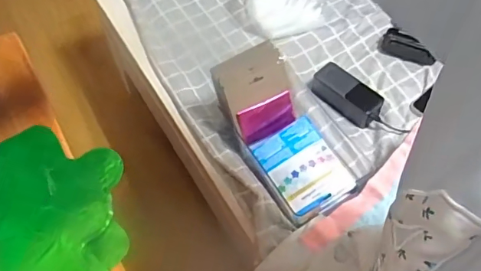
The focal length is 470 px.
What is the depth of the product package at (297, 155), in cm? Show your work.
Edge pixels: (254, 105), (326, 208)
Physical size: about 20.6 cm
Size in the image = sqrt((326 - 254)^2 + (208 - 105)^2) = 126 px
Distance from the camera = focal length * physical size / size in the image = 470 * 20.6 / 126 = 76.8 cm
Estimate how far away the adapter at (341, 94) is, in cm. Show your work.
Edge pixels: (314, 74), (379, 119)
Physical size: about 14.7 cm
Size in the image = sqrt((379 - 314)^2 + (119 - 74)^2) = 79 px
Distance from the camera = focal length * physical size / size in the image = 470 * 14.7 / 79 = 87.5 cm
